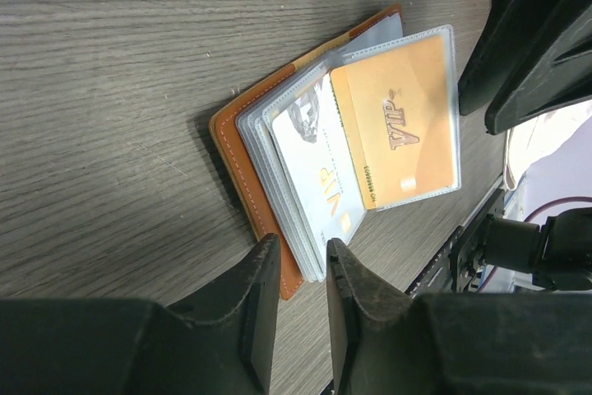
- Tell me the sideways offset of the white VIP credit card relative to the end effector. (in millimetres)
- Right 3mm.
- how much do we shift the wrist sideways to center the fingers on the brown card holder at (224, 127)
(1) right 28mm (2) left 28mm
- 2
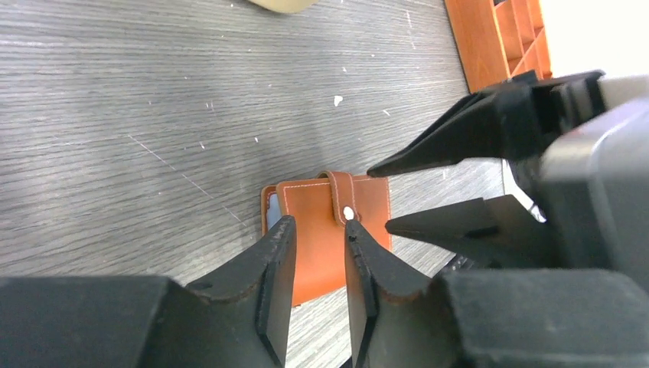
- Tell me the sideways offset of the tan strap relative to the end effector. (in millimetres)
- Right 14mm.
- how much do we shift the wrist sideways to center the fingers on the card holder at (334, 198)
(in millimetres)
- Right 9mm.
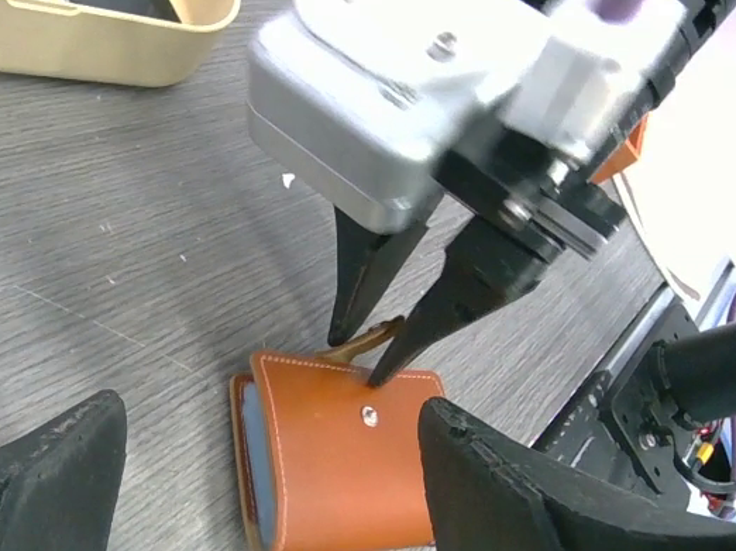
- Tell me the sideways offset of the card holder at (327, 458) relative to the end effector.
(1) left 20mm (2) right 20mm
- 2
